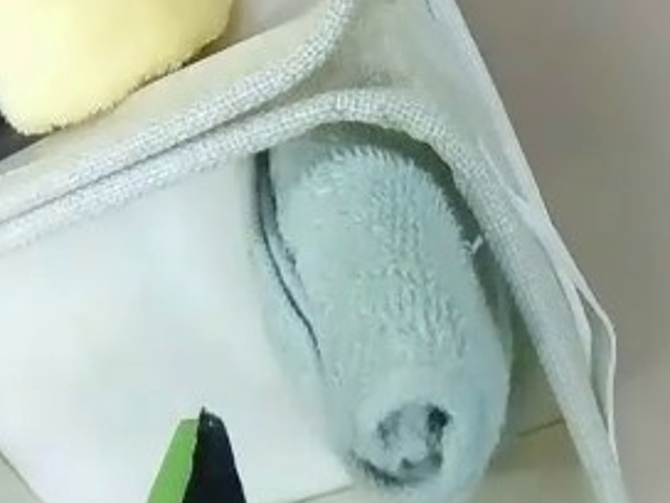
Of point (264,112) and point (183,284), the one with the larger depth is point (183,284).
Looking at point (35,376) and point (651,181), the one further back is point (35,376).
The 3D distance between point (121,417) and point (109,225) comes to four inches.
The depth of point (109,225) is fourteen inches.
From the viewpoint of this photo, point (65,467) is sixteen inches away.
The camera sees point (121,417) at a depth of fifteen inches.
